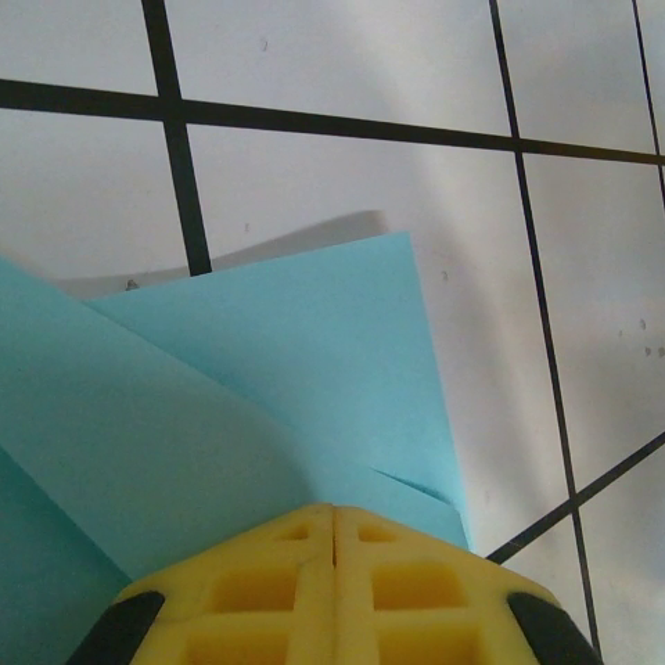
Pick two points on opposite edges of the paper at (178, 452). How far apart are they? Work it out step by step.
Physical size ~ 2.9 cm
Edge pixels: (117, 564), (216, 384)
Size in the image = sqrt((216 - 117)**2 + (564 - 384)**2) = 205 px
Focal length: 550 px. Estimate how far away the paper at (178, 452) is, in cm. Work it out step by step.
Distance = focal length * physical size / size in the image = 550 * 2.9 / 205 = 7.8 cm
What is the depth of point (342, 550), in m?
0.07
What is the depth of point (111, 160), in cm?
8.1
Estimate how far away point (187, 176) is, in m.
0.09
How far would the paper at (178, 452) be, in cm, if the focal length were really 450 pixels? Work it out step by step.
Distance = focal length * physical size / size in the image = 450 * 2.9 / 205 = 6.4 cm
